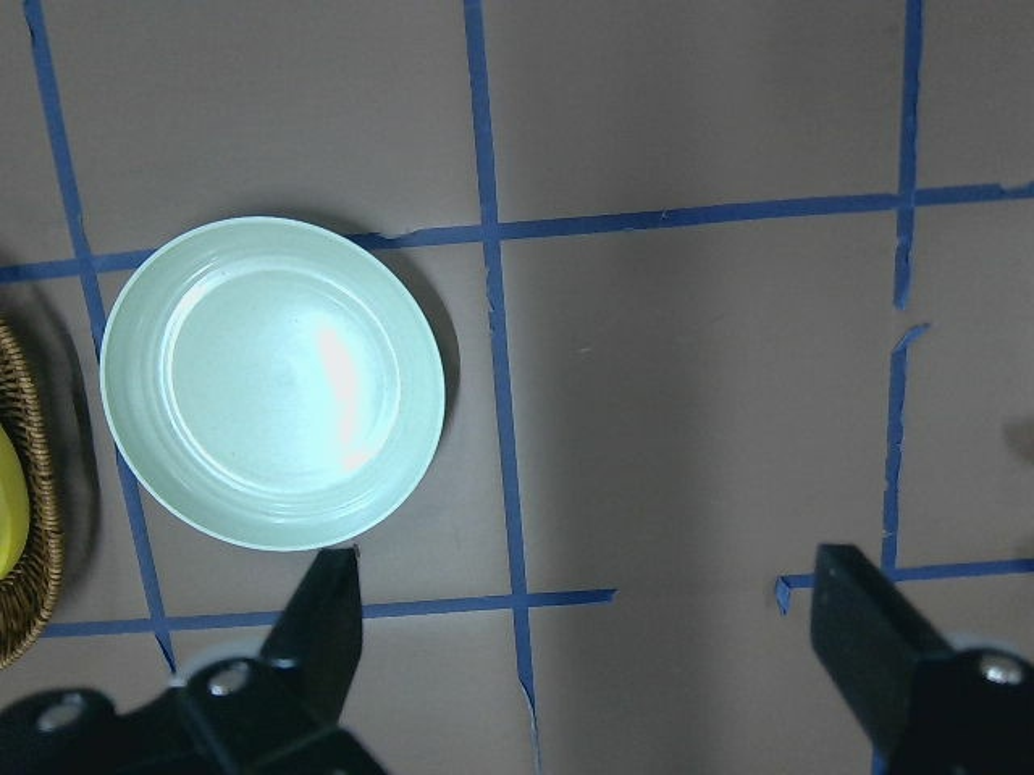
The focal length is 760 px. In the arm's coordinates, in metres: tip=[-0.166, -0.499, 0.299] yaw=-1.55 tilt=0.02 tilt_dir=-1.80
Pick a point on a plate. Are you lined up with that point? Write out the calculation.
Plate: at (275, 383)
Where the gripper would land: (552, 345)
Offset right in the image ~ -0.165 m
Offset up in the image ~ -0.019 m
Image right, in the arm's axes = (cos(yaw), sin(yaw)) = (cos(-1.55), sin(-1.55)) = (0.021, -1.000)
Image up, in the arm's axes = (-sin(yaw), cos(yaw)) = (1.000, 0.021)
Move = offset right * image right + offset up * image up = -0.165 * (0.021, -1.000) + (-0.019) * (1.000, 0.021) = (-0.022, 0.165) m
Goal = tip + move = (-0.166, -0.499) + (-0.022, 0.165) = (-0.188, -0.334) m
Length of the move = sqrt((-0.022)**2 + 0.165**2) = 0.166 m
Lined up (within 0.02 m)? 0.166 >= 0.02, so no
